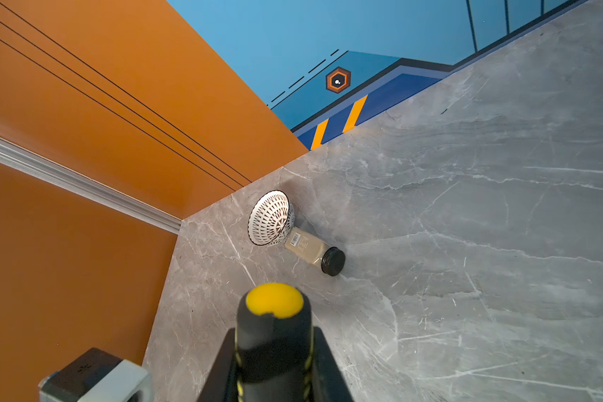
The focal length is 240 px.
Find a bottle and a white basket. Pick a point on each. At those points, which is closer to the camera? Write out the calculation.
Bottle: at (306, 245), depth ≈ 40.4 cm
White basket: at (271, 217), depth ≈ 53.3 cm
Depths: 40.4 < 53.3
Closer to the camera: bottle
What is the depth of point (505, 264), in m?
0.26
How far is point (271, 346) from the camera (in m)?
0.06
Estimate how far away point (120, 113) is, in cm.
52.7
